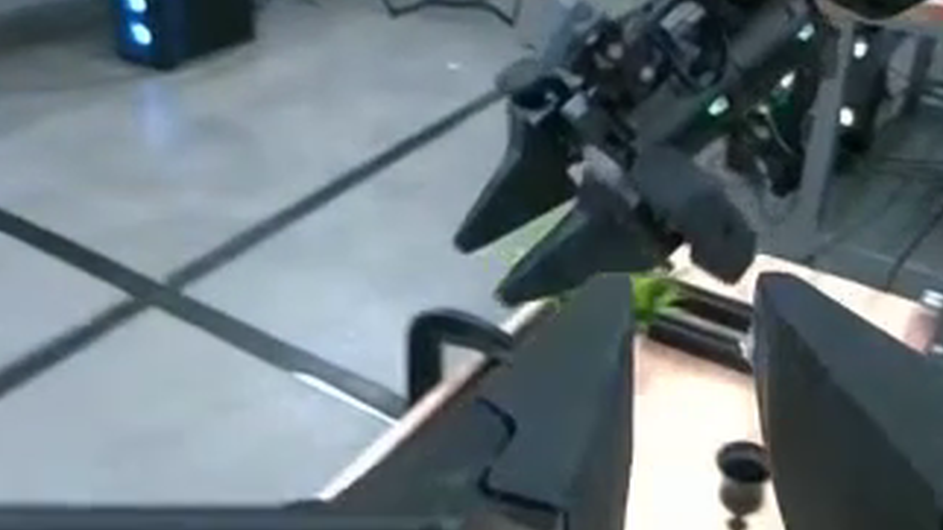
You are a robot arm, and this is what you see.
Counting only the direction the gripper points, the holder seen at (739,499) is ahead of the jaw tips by 0.323 m.
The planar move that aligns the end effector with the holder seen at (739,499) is 0.058 m right and 0.293 m down.
